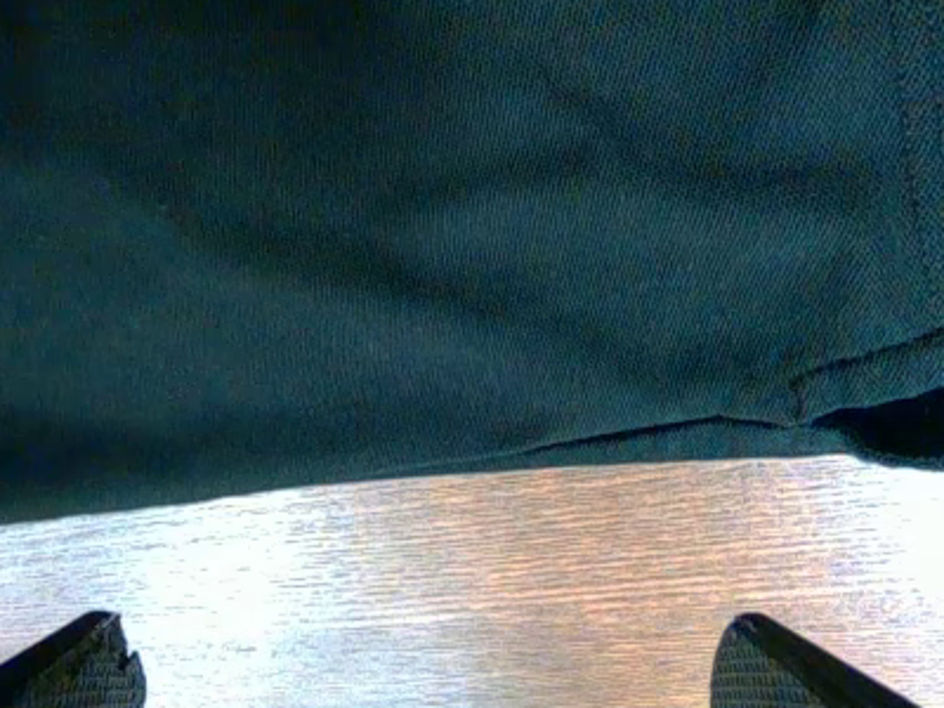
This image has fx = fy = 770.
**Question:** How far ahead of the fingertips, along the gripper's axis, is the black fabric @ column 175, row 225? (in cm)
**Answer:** approximately 9.8 cm

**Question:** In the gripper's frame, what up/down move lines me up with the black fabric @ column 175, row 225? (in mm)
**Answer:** 30 mm up

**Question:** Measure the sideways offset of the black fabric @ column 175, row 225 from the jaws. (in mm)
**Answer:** 56 mm left

